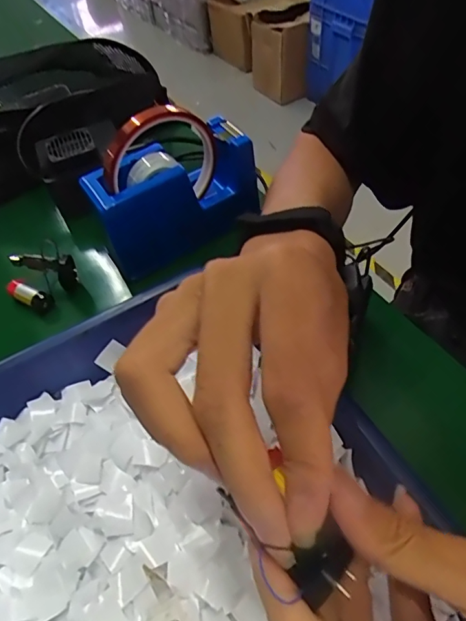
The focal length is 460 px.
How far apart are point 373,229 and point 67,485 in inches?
17.80

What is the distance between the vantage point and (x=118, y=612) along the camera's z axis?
0.222m

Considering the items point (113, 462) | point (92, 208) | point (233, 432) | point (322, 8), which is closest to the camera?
point (233, 432)

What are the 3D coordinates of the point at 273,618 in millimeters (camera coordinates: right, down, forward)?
(12, 93, 139)

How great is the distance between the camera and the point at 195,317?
165mm

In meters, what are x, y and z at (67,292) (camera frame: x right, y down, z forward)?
(-0.133, -0.015, 0.369)

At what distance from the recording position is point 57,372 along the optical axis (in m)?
0.305

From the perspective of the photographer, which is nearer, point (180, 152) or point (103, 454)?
point (103, 454)

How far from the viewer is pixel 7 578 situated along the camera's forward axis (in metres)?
0.241

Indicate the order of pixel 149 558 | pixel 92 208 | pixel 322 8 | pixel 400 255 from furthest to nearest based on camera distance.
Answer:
pixel 322 8 → pixel 400 255 → pixel 92 208 → pixel 149 558

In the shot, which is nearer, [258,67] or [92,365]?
[92,365]

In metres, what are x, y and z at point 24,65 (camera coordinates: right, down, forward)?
(-0.218, -0.257, 0.478)

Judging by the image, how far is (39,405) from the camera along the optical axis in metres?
0.301

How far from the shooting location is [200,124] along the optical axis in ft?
1.084

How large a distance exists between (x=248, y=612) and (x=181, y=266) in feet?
0.831

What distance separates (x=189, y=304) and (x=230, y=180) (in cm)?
22.8

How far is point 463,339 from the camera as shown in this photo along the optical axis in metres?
0.364

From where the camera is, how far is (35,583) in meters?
0.239

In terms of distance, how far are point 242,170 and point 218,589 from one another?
0.286 metres

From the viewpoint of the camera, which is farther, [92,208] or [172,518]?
[92,208]

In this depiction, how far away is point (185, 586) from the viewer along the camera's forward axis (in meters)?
0.225

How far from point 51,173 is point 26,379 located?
0.190 metres

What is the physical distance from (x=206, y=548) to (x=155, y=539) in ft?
0.089
